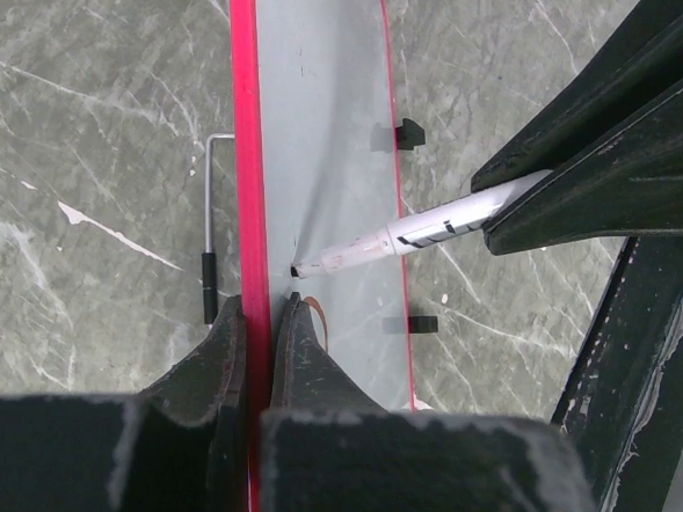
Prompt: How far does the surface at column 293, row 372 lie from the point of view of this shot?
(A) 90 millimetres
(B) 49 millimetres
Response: A

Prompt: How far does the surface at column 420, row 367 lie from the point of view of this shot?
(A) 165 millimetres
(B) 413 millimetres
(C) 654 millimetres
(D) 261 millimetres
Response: B

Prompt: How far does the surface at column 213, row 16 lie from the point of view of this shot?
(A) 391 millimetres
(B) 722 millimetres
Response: A

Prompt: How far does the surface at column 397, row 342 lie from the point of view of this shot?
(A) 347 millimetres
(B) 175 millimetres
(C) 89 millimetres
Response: A

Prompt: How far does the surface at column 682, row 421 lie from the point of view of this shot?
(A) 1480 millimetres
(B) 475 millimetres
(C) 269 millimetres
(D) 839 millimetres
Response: B

